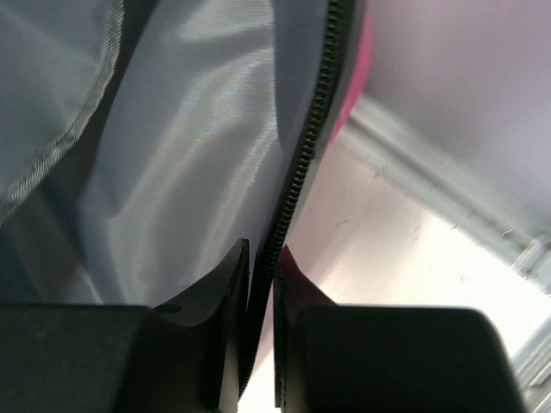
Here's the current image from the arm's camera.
[request] Who's closer to the camera, the spot at pixel column 266, row 20 or the spot at pixel column 407, row 182?
[reply] That would be the spot at pixel column 266, row 20.
[request] Who's closer to the camera, the spot at pixel column 461, row 234 or the spot at pixel column 245, row 58?
[reply] That would be the spot at pixel column 245, row 58.
[request] Who's closer to the camera, the spot at pixel column 243, row 21 or the spot at pixel column 506, row 302?
[reply] That would be the spot at pixel column 243, row 21.
[request] Tell me the distance between the spot at pixel column 506, row 302 and the spot at pixel column 407, row 182.
[reply] approx 0.140 m
[request] How far back from the lens is the spot at pixel column 170, row 268?
[reply] Its depth is about 0.250 m.
[request] Please estimate how far the spot at pixel column 243, row 21 lies from the spot at pixel column 170, row 268.
[reply] 0.176 m or so.
